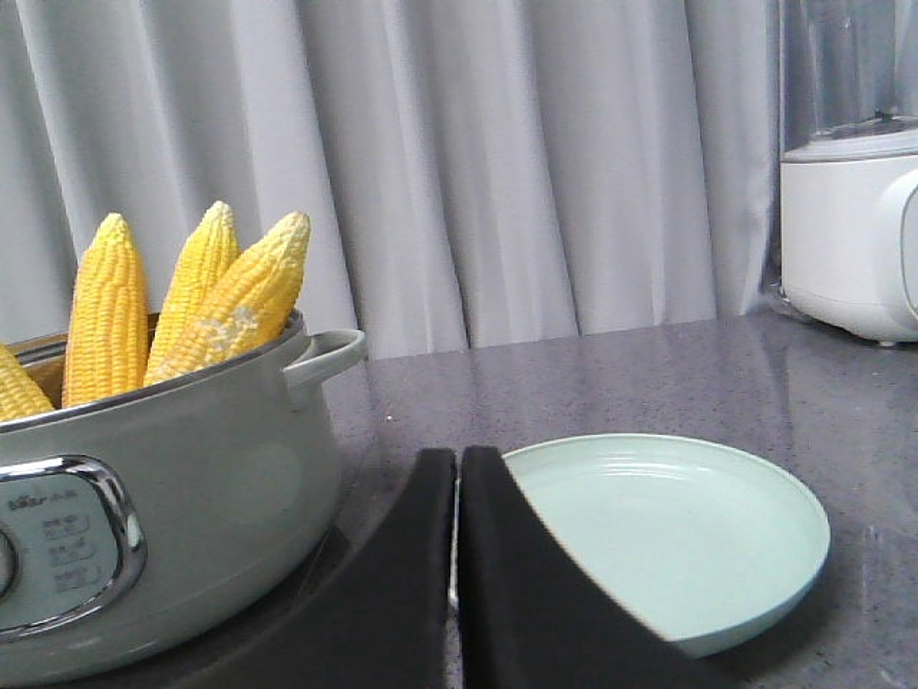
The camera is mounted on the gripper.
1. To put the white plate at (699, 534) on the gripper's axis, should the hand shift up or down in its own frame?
down
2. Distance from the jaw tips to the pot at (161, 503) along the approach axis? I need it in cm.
16.9 centimetres
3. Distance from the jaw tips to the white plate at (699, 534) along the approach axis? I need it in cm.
20.5 centimetres
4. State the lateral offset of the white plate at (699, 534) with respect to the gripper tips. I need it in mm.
126 millimetres right
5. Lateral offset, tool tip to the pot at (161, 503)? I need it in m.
0.131 metres left
